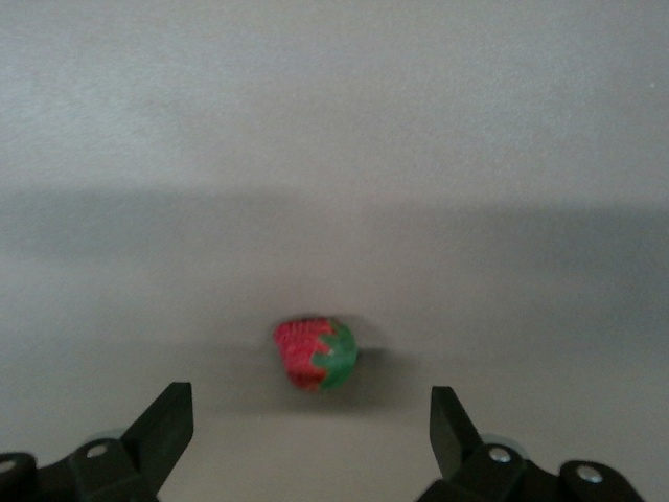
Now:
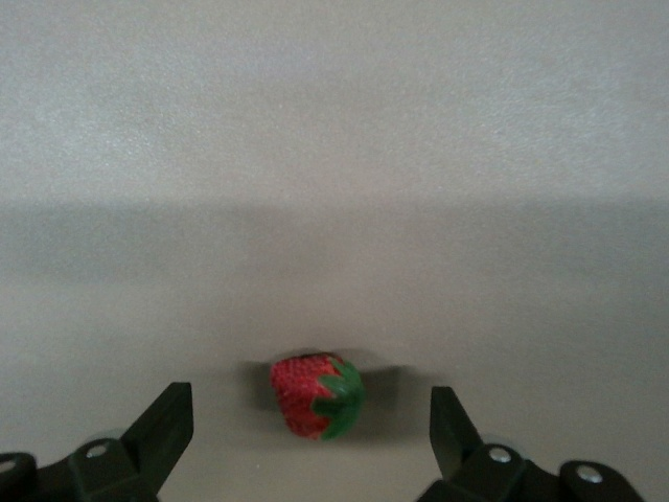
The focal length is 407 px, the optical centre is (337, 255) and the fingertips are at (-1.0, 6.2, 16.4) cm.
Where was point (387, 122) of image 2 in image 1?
[388, 114]
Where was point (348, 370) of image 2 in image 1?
[344, 331]
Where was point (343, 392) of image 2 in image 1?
[339, 350]
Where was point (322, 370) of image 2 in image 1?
[321, 330]
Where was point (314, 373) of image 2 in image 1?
[314, 332]
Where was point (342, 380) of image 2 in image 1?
[338, 339]
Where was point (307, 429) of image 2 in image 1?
[306, 381]
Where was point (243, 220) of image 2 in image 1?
[254, 204]
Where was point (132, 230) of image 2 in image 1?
[148, 212]
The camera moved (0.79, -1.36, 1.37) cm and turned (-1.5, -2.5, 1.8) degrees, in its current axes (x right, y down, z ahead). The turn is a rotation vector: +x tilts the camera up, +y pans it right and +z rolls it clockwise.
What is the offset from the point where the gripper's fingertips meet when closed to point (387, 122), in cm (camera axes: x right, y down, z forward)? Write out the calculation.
In image 1: (388, 114)
Lens distortion: small
Without the rotation = (388, 114) rotated by (1.5, 2.5, -1.8) degrees = (402, 99)
Disparity in y = 99 - 122 = -23 px
Pixels from centre = 99 - 255 = -156 px
Depth = (focal length * move down - pixels from centre * move ahead) / disparity = (407 * (-1.36) - (-156) * 1.37) / (-23) = (-553.52 - (-213.72)) / (-23) = -339.8 / (-23) = 14.8 cm
Right of the camera = (x - centre x) * depth / focal length = (387 - 337) * 14.8 / 407 = 1.8 cm
Down from the camera = (y - centre y) * depth / focal length = (122 - 255) * 14.8 / 407 = -4.8 cm
From the fingertips = (right, down, depth) - fingertips = (1.8, -4.8, 14.8) - (-1.0, 6.2, 16.4) = (2.8, -11.0, -1.6) cm
Between the fingers? no
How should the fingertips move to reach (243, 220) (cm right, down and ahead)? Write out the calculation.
In image 1: (254, 204)
Lens distortion: small
Without the rotation = (254, 204) rotated by (1.5, 2.5, -1.8) degrees = (270, 196)
Disparity in x = 270 - 243 = 27 px
Pixels from centre = 270 - 337 = -67 px
Depth = (focal length * move right - pixels from centre * move ahead) / disparity = (407 * 0.79 - (-67) * 1.37) / 27 = (321.53 - (-91.79)) / 27 = 413.32 / 27 = 15.3 cm
Right of the camera = (x - centre x) * depth / focal length = (243 - 337) * 15.3 / 407 = -3.5 cm
Down from the camera = (y - centre y) * depth / focal length = (220 - 255) * 15.3 / 407 = -1.3 cm
From the fingertips = (right, down, depth) - fingertips = (-3.5, -1.3, 15.3) - (-1.0, 6.2, 16.4) = (-2.5, -7.5, -1.1) cm
Between the fingers? no
